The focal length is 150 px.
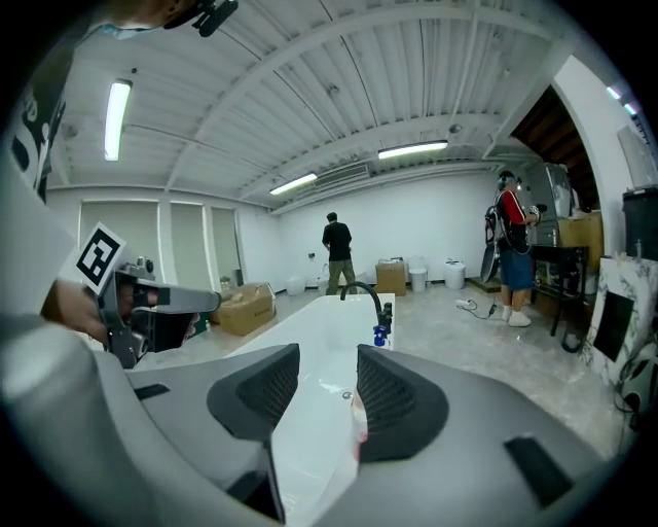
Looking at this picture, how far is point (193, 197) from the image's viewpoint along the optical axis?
2.508 meters

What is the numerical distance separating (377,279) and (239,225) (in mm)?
3509

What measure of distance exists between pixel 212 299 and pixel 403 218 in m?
3.813

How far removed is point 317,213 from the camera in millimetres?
4138

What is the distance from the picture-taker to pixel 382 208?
3447 millimetres

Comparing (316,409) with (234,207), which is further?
(234,207)

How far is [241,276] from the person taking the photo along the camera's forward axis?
3.590 meters

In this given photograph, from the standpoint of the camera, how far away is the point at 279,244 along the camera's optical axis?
4.663 m

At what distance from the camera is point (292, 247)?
4595mm

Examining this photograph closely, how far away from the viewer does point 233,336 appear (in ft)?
6.504

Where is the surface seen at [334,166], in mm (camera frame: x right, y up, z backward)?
(110, 2120, -2946)

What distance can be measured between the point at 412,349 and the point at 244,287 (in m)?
2.624

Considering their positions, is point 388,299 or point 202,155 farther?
point 202,155

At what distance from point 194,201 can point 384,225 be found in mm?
4277

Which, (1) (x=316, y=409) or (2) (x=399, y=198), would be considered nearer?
(1) (x=316, y=409)

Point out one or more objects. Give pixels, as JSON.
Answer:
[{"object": "pink bottle", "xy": [357, 415]}]

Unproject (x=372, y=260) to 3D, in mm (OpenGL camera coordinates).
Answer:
(1058, 134, -3710)

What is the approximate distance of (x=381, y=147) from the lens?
2410mm
